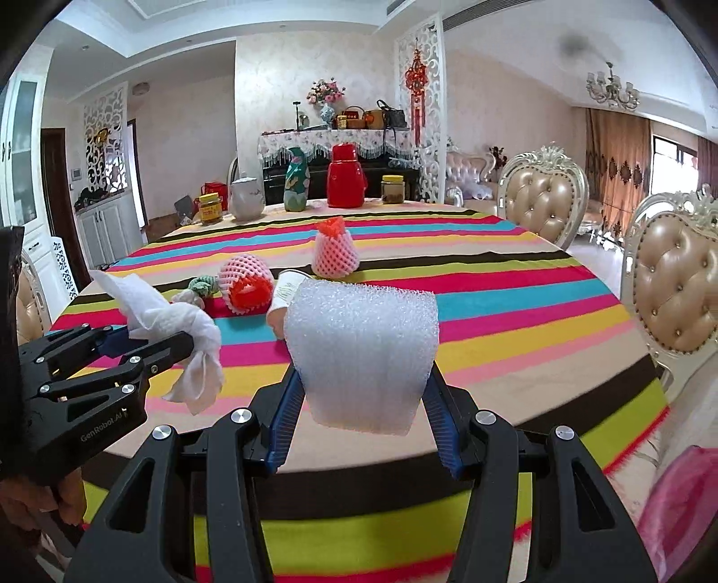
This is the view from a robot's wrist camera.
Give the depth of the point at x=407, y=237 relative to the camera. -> 64.7 cm.
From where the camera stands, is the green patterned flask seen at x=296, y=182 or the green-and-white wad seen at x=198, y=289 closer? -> The green-and-white wad.
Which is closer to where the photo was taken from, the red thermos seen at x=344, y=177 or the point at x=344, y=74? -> The red thermos seen at x=344, y=177.
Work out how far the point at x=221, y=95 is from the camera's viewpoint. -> 261.9 cm.
